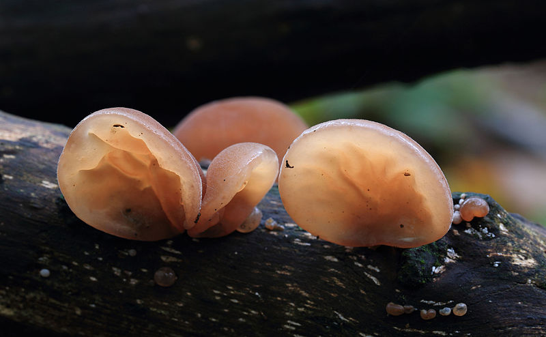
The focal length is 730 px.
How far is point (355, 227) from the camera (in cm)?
17.2
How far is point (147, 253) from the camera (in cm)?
17.9
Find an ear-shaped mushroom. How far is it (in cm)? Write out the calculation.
Position in the image: (364, 186)
Endpoints: (282, 163), (452, 211)
Span in the image = sqrt((452 - 282)^2 + (211 - 163)^2) = 177 px
Actual span ≈ 4.0 cm
Distance = focal length * actual span / span in the image = 730 * 4.0 / 177 = 16.5 cm
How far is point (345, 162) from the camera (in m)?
0.166
